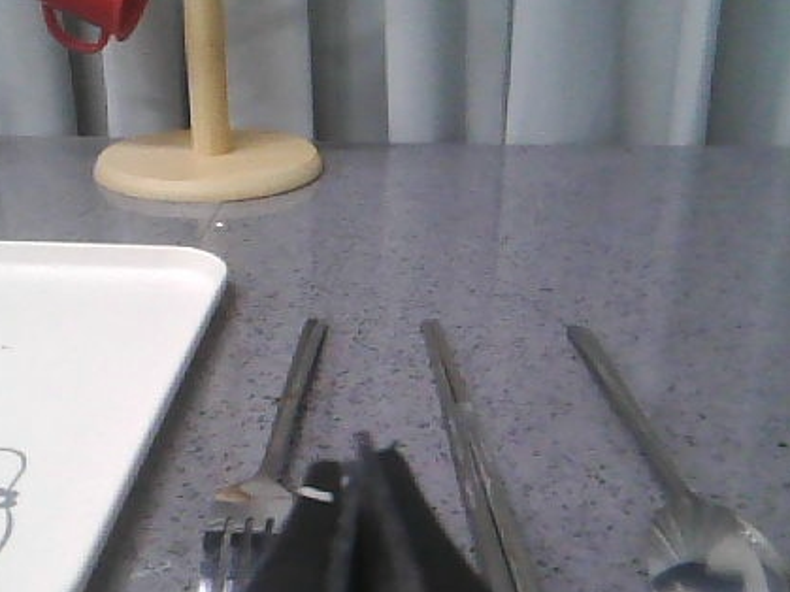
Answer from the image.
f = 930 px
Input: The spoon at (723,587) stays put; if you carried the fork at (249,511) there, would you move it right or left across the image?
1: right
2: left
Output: 1
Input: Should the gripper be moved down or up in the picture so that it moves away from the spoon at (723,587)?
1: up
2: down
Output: 1
